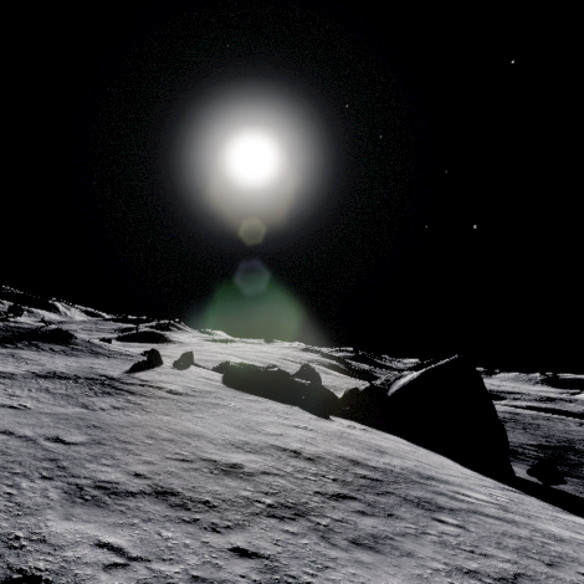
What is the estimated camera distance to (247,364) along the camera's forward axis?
37381 mm

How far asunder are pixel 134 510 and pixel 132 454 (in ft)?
12.5

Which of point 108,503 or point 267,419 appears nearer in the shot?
point 108,503

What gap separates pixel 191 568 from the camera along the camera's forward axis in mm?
7120

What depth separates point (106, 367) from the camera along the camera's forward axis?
1140 inches

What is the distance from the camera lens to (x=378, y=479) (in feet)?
47.0

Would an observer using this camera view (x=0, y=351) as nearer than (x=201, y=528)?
No

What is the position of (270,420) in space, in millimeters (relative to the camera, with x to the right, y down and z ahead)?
(-1261, 6359, 20525)

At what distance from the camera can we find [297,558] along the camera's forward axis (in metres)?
8.11

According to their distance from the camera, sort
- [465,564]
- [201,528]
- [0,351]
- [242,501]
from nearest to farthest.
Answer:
[201,528]
[465,564]
[242,501]
[0,351]

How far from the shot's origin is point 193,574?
22.8 feet

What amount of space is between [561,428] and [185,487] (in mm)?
71165

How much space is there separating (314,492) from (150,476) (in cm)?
453

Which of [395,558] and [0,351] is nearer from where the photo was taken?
[395,558]

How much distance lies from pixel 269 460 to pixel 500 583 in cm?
723

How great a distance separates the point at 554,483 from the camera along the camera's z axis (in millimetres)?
22249

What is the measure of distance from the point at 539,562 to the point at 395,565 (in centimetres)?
385

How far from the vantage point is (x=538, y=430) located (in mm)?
62551

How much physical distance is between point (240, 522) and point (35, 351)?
30.4m

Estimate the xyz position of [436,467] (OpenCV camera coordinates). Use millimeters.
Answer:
(6115, 7598, 19014)

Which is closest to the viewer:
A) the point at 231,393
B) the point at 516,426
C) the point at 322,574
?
the point at 322,574

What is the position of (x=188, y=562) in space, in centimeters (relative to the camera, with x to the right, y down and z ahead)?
(-187, 468, 728)

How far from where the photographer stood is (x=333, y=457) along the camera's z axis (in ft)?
52.3
